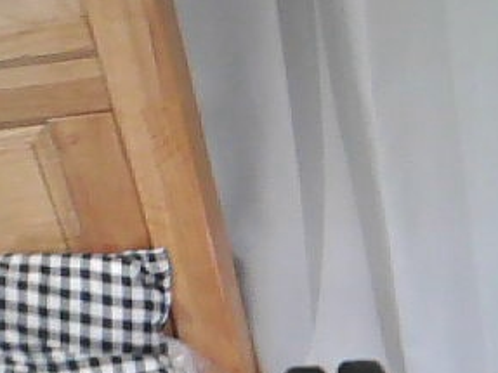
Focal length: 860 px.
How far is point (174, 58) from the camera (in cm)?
78.2
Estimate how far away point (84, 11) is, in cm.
74.5
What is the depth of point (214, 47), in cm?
89.1
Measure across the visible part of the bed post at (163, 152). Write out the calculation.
Physical size ≈ 7.2 cm
Edge pixels: (129, 161), (203, 143)
Size in the image = √((203 - 129)² + (161 - 143)²) = 76 px
